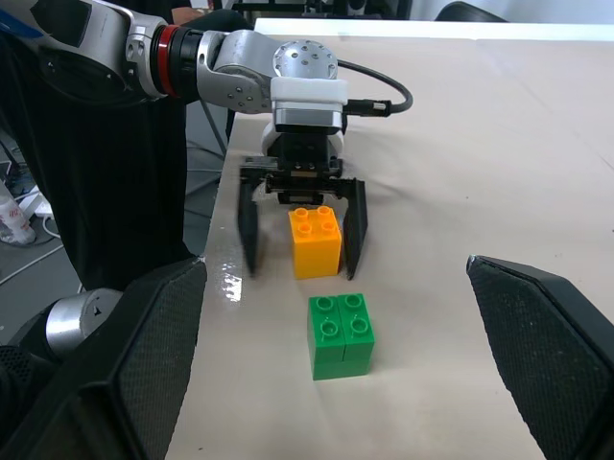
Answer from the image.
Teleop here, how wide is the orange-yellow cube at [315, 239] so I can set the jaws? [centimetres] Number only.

3

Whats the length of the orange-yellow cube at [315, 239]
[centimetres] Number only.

5

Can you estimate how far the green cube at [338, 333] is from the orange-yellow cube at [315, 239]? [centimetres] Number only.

7

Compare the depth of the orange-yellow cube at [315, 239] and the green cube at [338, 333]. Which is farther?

orange-yellow cube

